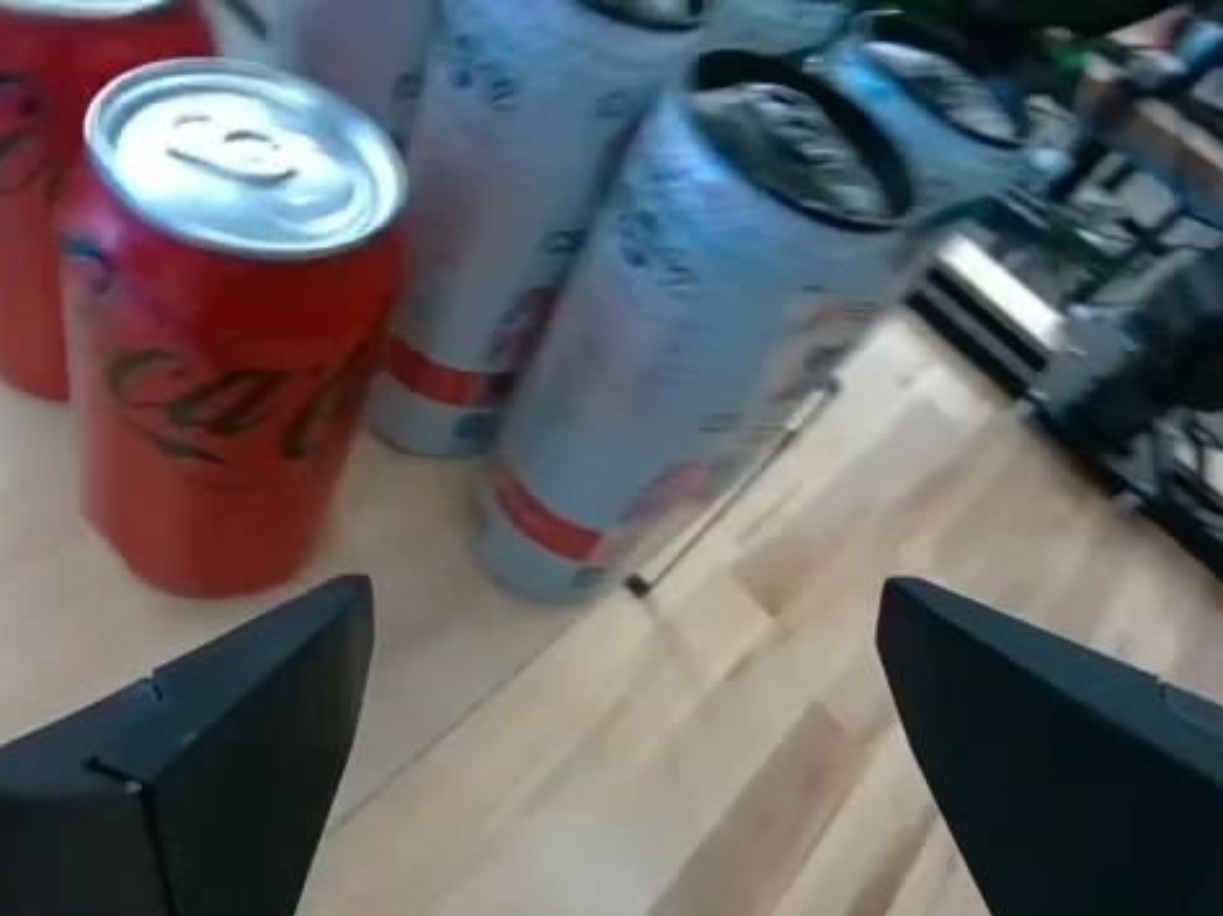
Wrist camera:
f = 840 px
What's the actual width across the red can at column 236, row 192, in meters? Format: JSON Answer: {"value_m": 0.059}
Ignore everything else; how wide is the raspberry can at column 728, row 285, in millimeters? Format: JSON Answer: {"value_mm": 59}
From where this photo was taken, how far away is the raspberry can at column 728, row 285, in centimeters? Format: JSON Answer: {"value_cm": 16.1}
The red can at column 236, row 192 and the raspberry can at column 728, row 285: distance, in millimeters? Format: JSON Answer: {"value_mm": 91}
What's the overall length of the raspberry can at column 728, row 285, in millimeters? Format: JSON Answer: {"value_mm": 155}
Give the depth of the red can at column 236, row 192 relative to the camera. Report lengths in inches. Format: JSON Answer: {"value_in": 5.7}
